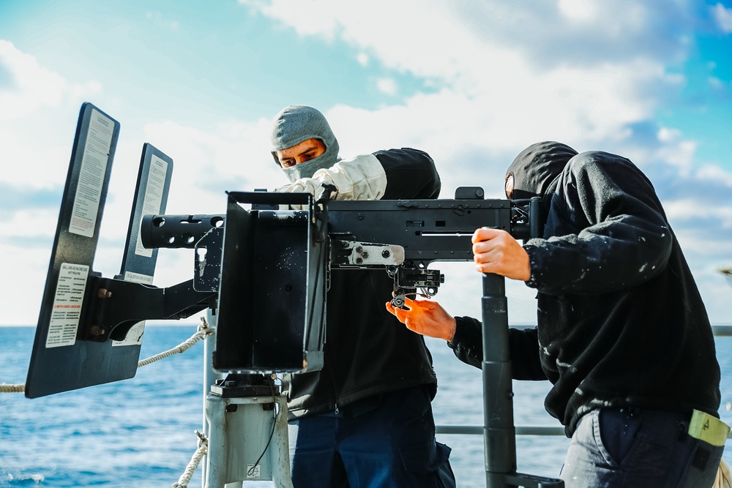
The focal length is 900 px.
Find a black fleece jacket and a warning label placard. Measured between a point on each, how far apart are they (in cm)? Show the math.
Black fleece jacket: pixel (610, 303), depth ≈ 235.4 cm
Warning label placard: pixel (67, 305), depth ≈ 243.6 cm
Gap in the image plane ≈ 145.6 cm
Depth gap = 243.6 - 235.4 = 8.2 cm
Straight-line distance = √(gap in the image plane² + depth gap²) = √(145.6² + 8.2²) = 145.8 cm
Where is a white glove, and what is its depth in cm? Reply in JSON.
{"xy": [345, 179], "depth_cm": 262.5}
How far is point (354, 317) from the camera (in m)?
2.91
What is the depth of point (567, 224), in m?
2.42
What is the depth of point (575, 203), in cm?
238.7
